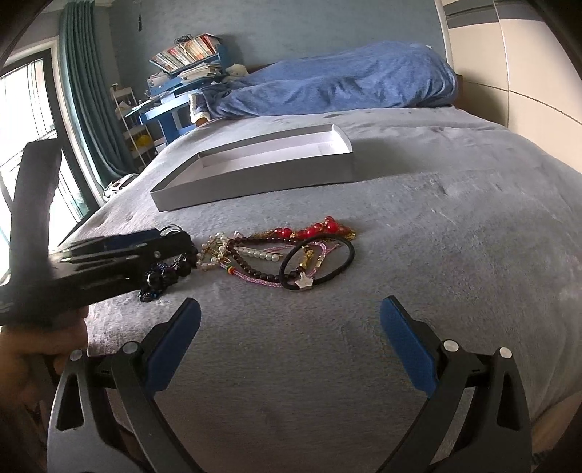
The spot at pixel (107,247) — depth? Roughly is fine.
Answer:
0.16 meters.
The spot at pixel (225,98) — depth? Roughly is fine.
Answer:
1.00 meters.
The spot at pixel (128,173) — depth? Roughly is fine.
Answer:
1.62 meters.
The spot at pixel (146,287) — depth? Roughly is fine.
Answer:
0.17 meters.
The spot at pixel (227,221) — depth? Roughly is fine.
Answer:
0.24 meters.
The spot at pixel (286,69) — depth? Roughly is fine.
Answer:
1.03 meters.
